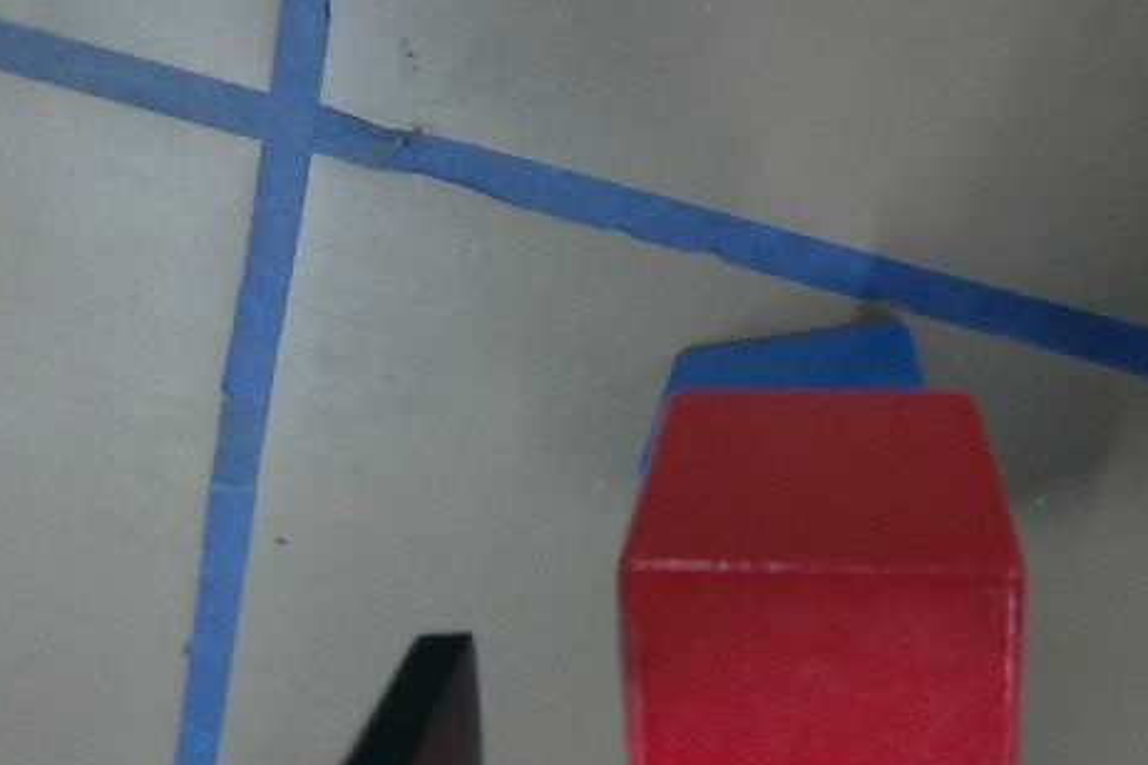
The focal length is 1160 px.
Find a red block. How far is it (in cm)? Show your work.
Location: (821, 570)
Edge pixels: (622, 612), (1020, 612)
Span in the image = 1020 − 622 = 398 px
True span ≈ 4.7 cm
Distance = focal length × true span ÷ span in the image = 1160 × 4.7 ÷ 398 = 13.7 cm
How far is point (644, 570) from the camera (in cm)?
13.6
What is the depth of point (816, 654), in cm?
13.7
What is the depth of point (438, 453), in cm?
24.6
